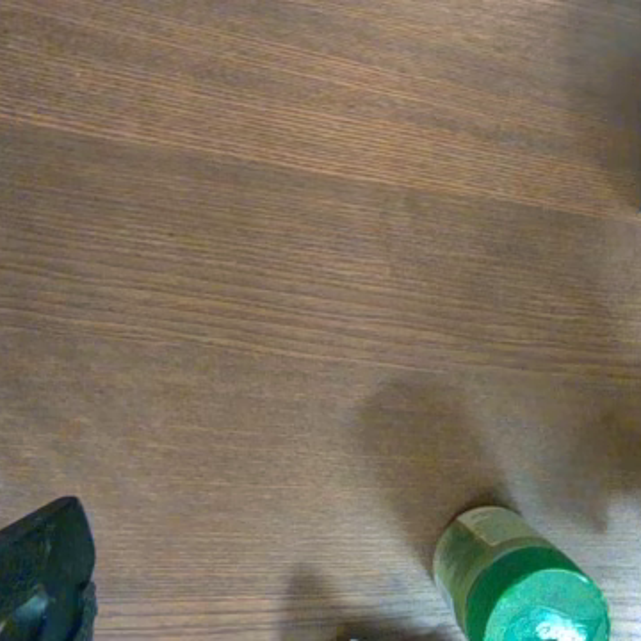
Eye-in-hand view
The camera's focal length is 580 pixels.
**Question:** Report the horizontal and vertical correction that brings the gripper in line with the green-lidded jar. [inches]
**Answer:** 2.7 in right, 6.4 in down

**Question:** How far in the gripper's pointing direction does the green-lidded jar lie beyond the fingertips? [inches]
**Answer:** ~4.5 in

